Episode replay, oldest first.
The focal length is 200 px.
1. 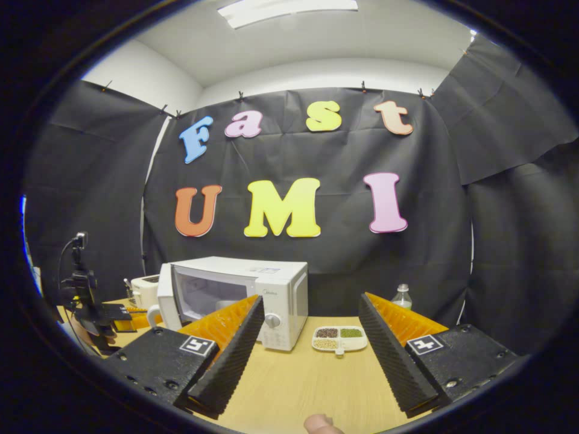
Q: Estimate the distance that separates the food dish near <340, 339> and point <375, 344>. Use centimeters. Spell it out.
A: fifty centimetres
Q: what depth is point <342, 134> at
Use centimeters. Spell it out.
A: eighty-five centimetres
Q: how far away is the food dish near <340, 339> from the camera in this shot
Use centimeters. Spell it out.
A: forty-five centimetres
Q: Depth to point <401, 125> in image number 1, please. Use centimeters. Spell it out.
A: seventy-six centimetres
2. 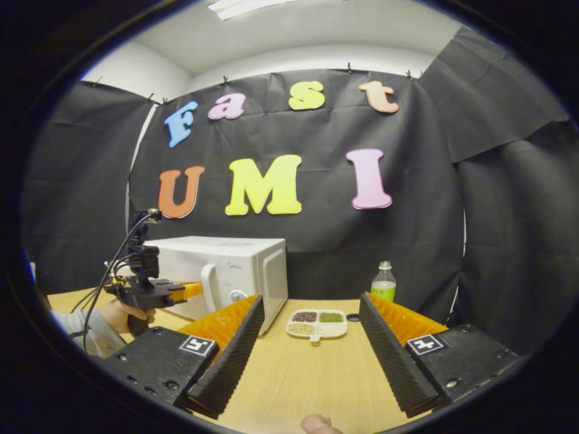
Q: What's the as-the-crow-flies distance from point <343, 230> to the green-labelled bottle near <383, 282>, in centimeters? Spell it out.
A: thirty-four centimetres
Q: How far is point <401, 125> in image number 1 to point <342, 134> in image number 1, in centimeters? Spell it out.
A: thirty-three centimetres
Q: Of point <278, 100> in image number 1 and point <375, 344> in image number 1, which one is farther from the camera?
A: point <278, 100> in image number 1
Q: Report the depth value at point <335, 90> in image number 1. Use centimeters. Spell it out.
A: ninety centimetres
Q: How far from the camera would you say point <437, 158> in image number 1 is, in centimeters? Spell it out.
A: sixty-eight centimetres
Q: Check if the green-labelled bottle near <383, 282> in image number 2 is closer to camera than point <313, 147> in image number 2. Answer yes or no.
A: yes
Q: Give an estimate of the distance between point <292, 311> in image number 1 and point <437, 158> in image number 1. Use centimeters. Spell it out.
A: ninety-five centimetres
